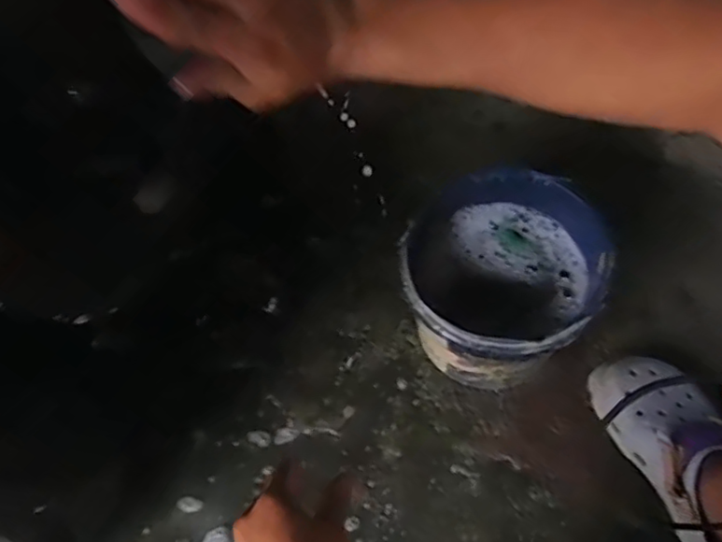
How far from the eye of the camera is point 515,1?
38.9cm

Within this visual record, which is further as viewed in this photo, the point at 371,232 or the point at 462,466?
the point at 371,232

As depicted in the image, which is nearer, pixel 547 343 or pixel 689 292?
pixel 547 343

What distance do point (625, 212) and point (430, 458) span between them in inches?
17.84

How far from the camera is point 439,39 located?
1.324ft

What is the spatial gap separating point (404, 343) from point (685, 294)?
408 millimetres

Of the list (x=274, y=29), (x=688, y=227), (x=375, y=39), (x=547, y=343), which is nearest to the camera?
(x=274, y=29)

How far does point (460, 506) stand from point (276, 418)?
0.277m

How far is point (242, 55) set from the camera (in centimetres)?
34.2

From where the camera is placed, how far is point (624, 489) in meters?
0.787

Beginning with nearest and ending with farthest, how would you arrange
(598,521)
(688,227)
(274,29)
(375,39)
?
(274,29) < (375,39) < (598,521) < (688,227)

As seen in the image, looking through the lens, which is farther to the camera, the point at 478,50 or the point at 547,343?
the point at 547,343

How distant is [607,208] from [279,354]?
53.0 cm

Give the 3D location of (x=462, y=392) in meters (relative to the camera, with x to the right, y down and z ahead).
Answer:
(0.142, 0.171, 0.872)

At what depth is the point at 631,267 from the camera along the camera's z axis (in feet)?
3.048

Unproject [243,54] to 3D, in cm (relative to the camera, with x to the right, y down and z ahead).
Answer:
(-6.5, -12.0, 34.1)

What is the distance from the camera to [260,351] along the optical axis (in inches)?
35.91

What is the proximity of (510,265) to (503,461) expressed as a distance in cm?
26.3

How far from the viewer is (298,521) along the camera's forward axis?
438mm

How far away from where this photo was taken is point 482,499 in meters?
0.803

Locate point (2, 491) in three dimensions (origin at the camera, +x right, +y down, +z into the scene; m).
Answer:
(-0.257, 0.157, 0.435)

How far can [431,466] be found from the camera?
0.827 metres

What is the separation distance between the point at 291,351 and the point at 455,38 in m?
0.598
